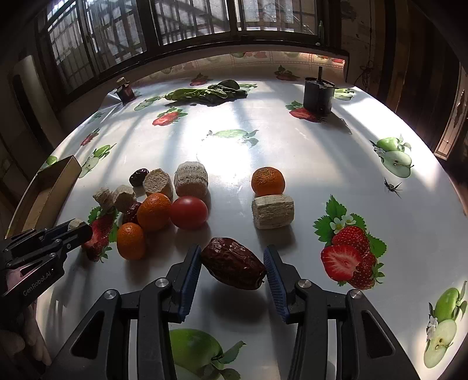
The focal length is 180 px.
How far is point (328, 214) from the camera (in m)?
0.151
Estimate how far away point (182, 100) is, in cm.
37.1
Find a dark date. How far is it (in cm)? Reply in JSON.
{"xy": [226, 259], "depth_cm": 10.4}
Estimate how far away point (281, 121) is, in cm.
25.9
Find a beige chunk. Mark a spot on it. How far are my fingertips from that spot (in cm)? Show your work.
Where the fingertips would meet: at (232, 251), depth ~ 12.9 cm
Beige chunk: at (273, 211), depth ~ 13.5 cm
Ahead = object depth - fingertip depth = 13.5 - 12.9 = 0.6 cm
Right of the fingertips ~ 3.2 cm
Down from the fingertips ~ -2.9 cm
Distance = sqrt(ahead**2 + right**2 + down**2) = sqrt(0.6**2 + 3.2**2 + (-2.9)**2) = 4.4 cm
